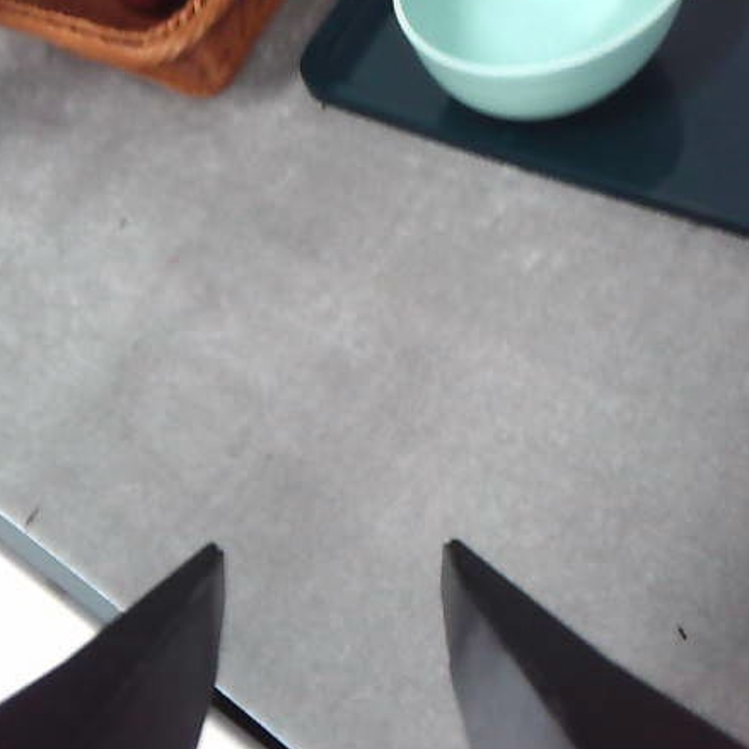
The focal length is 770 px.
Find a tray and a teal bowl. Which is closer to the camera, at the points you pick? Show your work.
Tray: pixel (734, 133), depth ≈ 31.7 cm
Teal bowl: pixel (529, 48), depth ≈ 36.7 cm
Comparison: 31.7 < 36.7
Closer to the camera: tray
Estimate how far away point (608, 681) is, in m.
0.080
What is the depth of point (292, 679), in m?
0.291
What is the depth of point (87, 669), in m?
0.084
